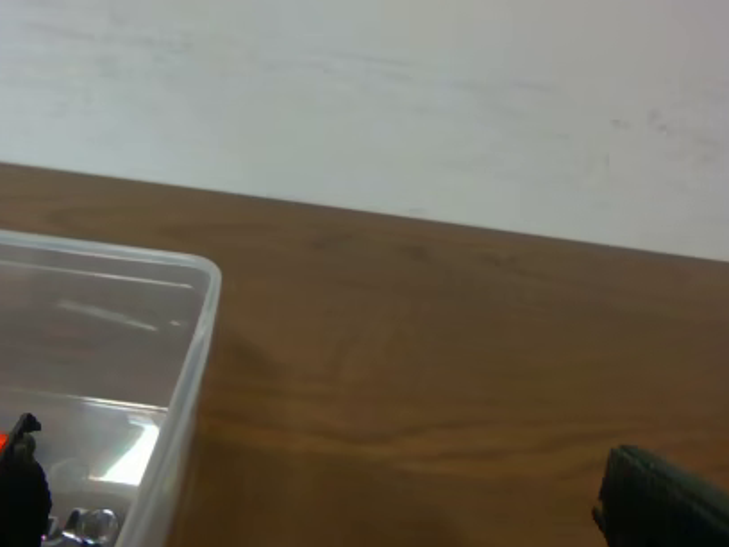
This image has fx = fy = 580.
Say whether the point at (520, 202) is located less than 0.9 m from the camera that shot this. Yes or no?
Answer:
Yes
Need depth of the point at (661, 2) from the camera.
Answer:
Approx. 539 mm
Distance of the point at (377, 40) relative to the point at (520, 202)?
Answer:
Approx. 224 mm
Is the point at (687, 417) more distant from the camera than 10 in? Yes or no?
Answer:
Yes
